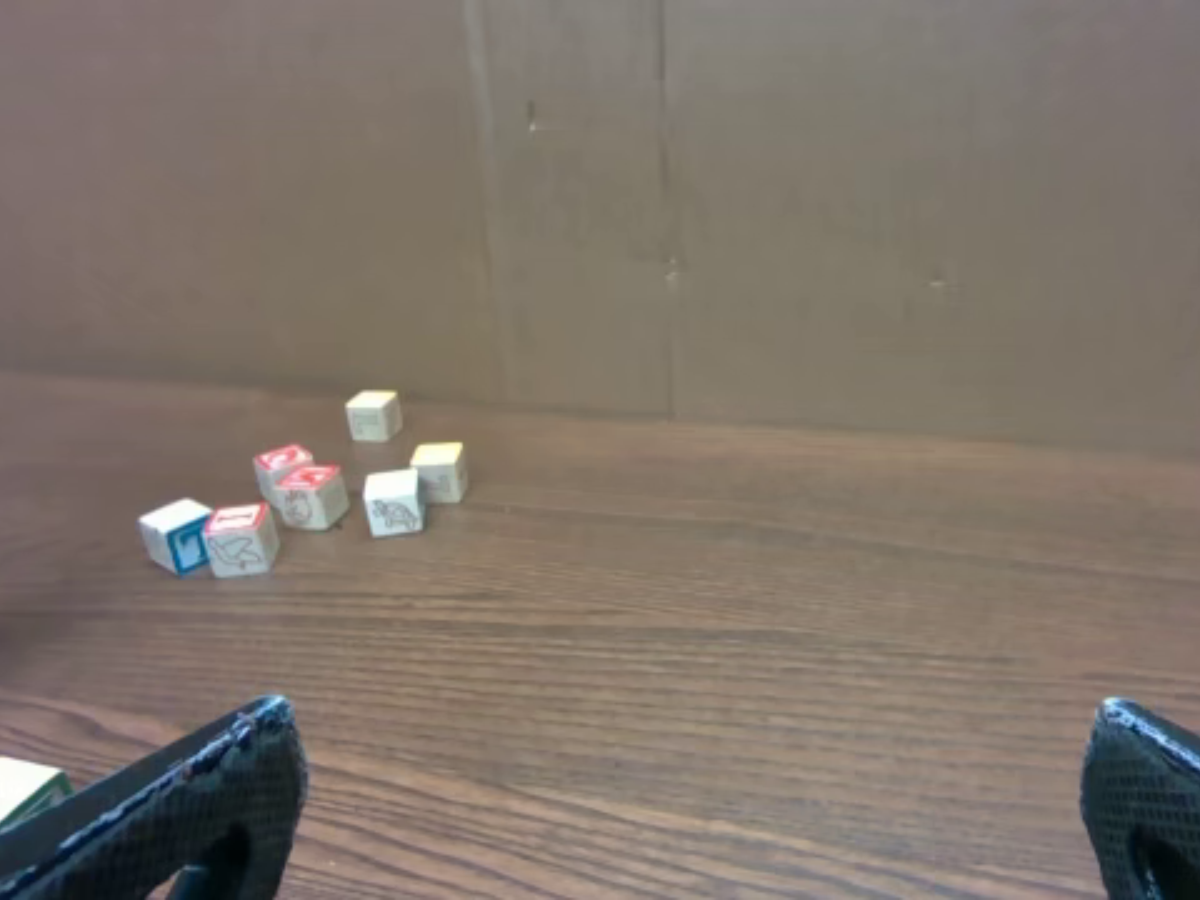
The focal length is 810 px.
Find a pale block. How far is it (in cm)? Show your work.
Pixel: (241, 533)
Edges: (237, 508), (246, 573)
Size in pixels = sqrt((246 - 237)^2 + (573 - 508)^2) = 66 px
Physical size: about 3.7 cm
Depth = focal length * physical size / size in pixels = 810 * 3.7 / 66 = 45.4 cm
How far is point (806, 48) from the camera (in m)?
0.522
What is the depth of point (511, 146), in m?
0.597
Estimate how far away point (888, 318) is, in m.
0.581
